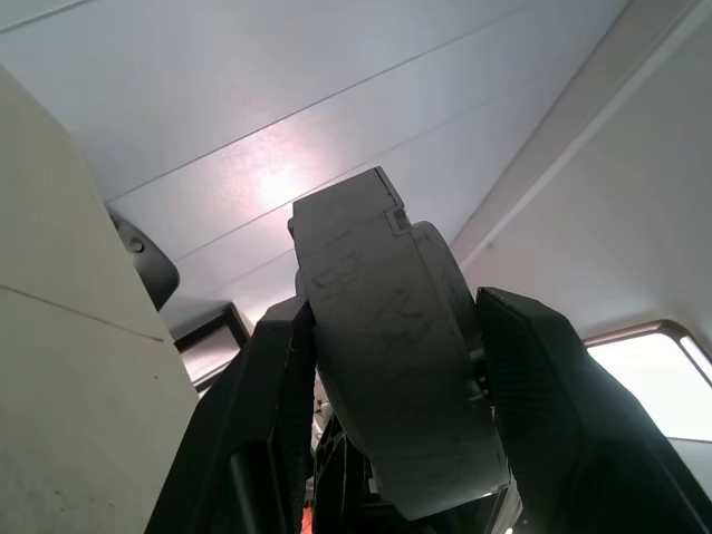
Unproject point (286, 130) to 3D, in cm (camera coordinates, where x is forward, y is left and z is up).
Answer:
(95.0, 15.1, 29.4)

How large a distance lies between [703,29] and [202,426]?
4.936ft

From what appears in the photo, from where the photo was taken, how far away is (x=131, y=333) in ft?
1.53

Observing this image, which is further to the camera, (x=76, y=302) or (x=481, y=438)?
(x=76, y=302)

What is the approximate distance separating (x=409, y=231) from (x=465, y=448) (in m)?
0.05

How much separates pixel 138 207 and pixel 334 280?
0.94 metres

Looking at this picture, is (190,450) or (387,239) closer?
(190,450)

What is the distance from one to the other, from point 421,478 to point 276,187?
1076 mm

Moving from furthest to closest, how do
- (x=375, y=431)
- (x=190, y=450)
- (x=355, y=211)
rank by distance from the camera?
(x=355, y=211) > (x=375, y=431) > (x=190, y=450)

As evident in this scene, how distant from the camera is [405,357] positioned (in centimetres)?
9.1

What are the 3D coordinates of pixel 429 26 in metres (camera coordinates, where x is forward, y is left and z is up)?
(0.888, -0.149, 0.491)

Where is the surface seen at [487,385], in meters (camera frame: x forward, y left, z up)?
(0.090, -0.027, -0.025)

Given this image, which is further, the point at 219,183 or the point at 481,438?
the point at 219,183

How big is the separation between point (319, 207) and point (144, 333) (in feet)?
1.56

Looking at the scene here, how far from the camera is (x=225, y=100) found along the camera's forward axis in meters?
0.81

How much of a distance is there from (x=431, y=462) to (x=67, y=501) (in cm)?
23.3

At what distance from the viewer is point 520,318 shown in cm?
7.6

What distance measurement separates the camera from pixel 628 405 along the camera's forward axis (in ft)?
0.21

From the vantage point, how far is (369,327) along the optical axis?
9.4cm

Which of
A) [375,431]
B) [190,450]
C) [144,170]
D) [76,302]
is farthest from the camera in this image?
[144,170]

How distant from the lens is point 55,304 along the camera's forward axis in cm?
33.1

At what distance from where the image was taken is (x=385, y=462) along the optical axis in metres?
0.09

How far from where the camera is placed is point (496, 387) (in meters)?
0.09
